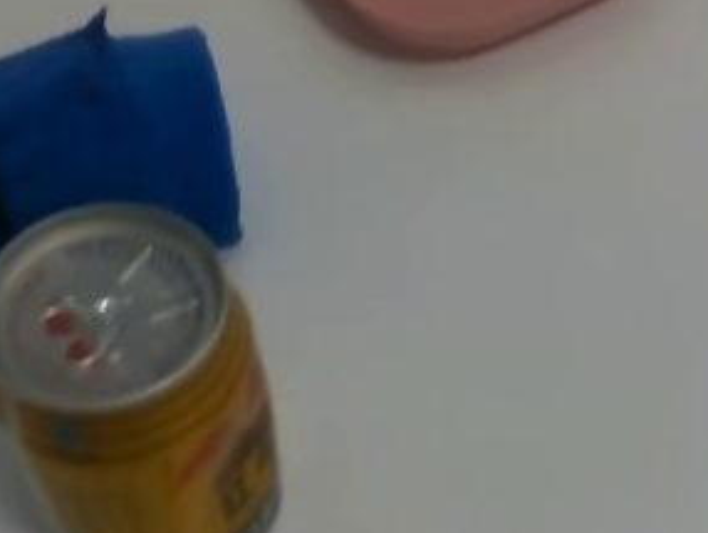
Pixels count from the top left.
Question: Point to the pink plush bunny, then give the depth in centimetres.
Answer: No pink plush bunny in view, so I can't say.

Question: Compare the depth of the point at (231, 437) and the point at (253, 105). Which is farther?
Answer: the point at (253, 105)

